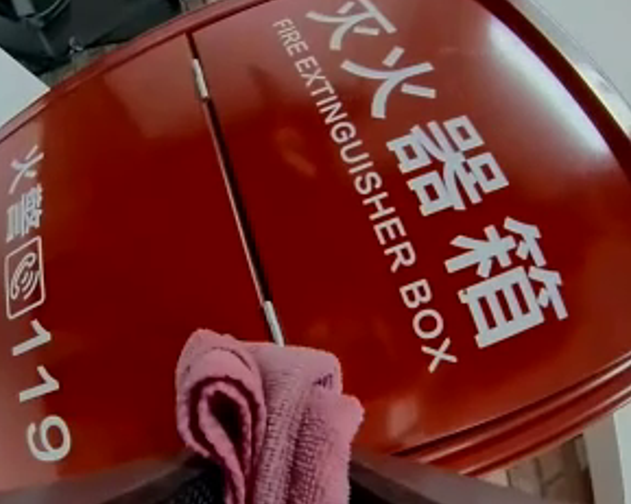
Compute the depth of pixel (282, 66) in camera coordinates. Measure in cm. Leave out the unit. 18.1
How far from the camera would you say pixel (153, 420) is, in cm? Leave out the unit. 12.7
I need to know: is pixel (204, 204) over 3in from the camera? yes
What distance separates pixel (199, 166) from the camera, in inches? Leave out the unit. 6.5
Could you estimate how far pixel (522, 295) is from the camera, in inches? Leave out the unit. 5.0
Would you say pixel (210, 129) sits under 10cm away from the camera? no
